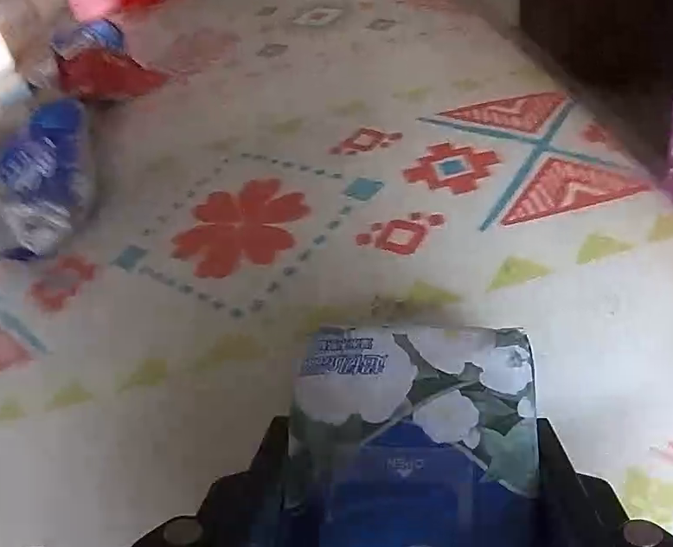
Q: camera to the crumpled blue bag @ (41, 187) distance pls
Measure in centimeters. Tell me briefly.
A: About 21.0 cm from the camera.
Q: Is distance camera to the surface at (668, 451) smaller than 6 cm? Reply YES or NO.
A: NO.
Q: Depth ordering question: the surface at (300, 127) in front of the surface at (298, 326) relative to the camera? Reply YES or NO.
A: NO.
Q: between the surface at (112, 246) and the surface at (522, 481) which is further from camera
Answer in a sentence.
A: It would be the surface at (112, 246).
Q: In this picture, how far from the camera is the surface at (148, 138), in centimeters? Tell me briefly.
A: 27.4 cm, roughly.
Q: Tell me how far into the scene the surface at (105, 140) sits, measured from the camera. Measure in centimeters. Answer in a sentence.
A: It's 28.7 cm away.
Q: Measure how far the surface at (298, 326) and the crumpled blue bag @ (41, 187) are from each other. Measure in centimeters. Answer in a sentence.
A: That's roughly 14.1 cm.
